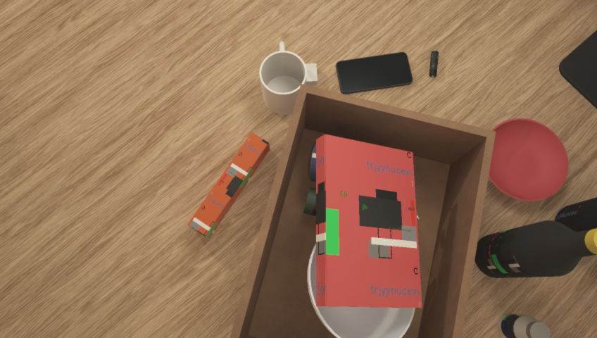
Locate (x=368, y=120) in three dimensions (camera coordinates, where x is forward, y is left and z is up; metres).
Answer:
(0.750, -0.113, 0.078)

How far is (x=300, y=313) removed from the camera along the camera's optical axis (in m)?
0.789

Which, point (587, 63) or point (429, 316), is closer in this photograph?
point (429, 316)

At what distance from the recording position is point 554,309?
2.617 ft

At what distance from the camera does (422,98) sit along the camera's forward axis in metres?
0.888

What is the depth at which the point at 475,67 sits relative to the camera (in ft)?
2.966

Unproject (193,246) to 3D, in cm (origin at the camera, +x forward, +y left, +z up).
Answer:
(81.7, 18.5, -13.6)

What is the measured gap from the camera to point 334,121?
793mm

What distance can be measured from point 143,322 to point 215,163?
0.298 meters

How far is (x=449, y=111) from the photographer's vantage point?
2.894 ft

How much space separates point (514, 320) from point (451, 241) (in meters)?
0.163

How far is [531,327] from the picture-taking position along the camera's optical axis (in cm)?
69.4

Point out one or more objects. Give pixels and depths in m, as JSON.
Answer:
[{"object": "bottle", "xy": [534, 251], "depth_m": 0.623}, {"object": "bowl", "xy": [527, 160], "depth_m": 0.856}]

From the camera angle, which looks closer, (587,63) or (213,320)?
(213,320)

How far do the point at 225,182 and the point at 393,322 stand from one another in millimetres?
352

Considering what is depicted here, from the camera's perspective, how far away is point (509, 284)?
31.77 inches

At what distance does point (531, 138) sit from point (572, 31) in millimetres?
254

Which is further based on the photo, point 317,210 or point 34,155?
point 34,155
